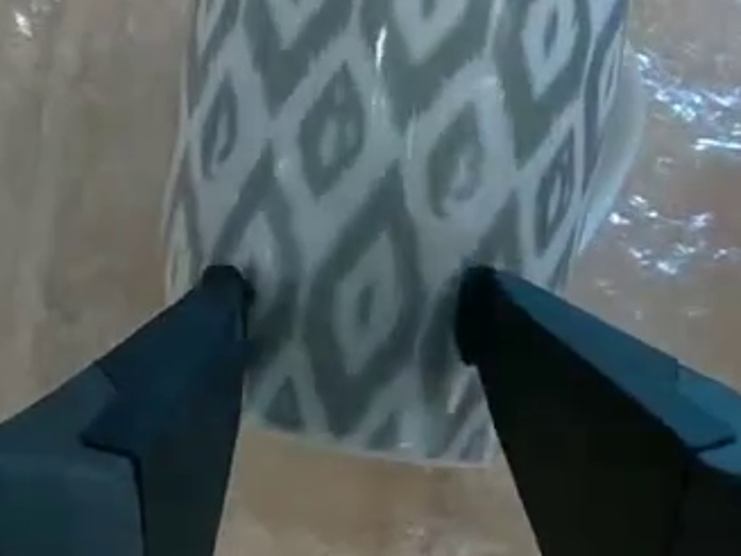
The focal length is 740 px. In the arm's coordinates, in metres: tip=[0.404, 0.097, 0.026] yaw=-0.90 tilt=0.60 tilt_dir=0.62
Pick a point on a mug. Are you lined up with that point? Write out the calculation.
Mug: pixel (409, 82)
Where the gripper would land, going straight down: (385, 314)
Offset right in the picture ≈ 0.002 m
Offset up in the picture ≈ 0.032 m
Picture right, in the arm's axes = (cos(yaw), sin(yaw)) = (cos(-0.90), sin(-0.90)) = (0.622, -0.783)
Picture up, in the arm's axes = (-sin(yaw), cos(yaw)) = (0.783, 0.622)
Move = offset right × picture right + offset up × picture up = 0.002 × (0.622, -0.783) + 0.032 × (0.783, 0.622) = (0.026, 0.018) m
Target = tip + move = (0.404, 0.097) + (0.026, 0.018) = (0.430, 0.115) m
Length of the move = √(0.026² + 0.018²) = 0.032 m
Lined up (within 0.02 m)? 0.032 ≥ 0.02, so no
